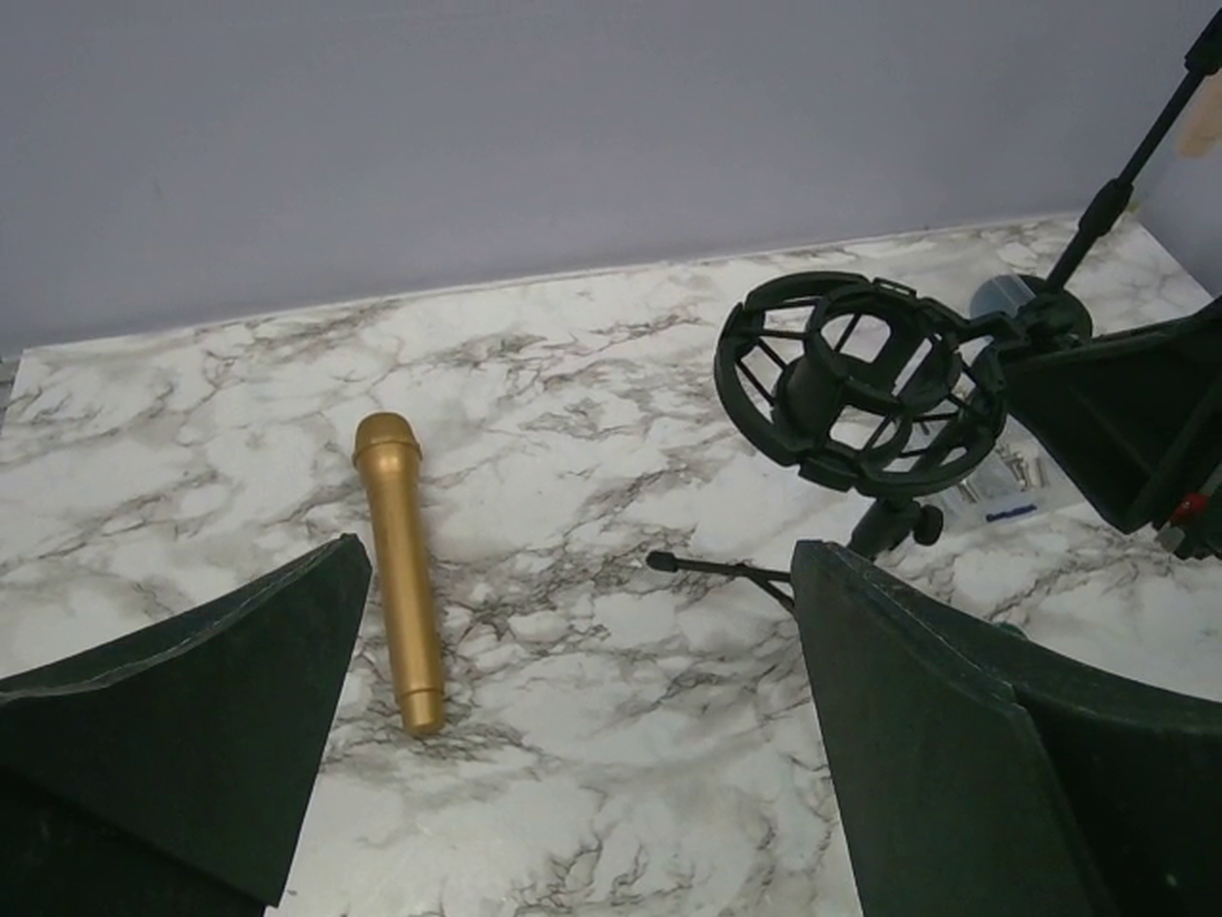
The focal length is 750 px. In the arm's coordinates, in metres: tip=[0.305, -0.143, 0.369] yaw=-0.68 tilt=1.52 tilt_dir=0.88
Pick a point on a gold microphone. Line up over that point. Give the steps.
Gold microphone: at (388, 449)
Spot straight below the gripper: (571, 863)
Error right in the picture ≈ -0.139 m
Error up in the picture ≈ 0.258 m
Picture right, in the arm's axes = (cos(yaw), sin(yaw)) = (cos(-0.68), sin(-0.68)) = (0.778, -0.629)
Picture up, in the arm's axes = (-sin(yaw), cos(yaw)) = (0.629, 0.778)
Move = error right × picture right + error up × picture up = -0.139 × (0.778, -0.629) + 0.258 × (0.629, 0.778) = (0.054, 0.288) m
Target = tip + move = (0.305, -0.143) + (0.054, 0.288) = (0.359, 0.145) m
Length of the move = √(0.054² + 0.288²) = 0.293 m
Already lined up (within 0.02 m)? 0.293 ≥ 0.02, so no
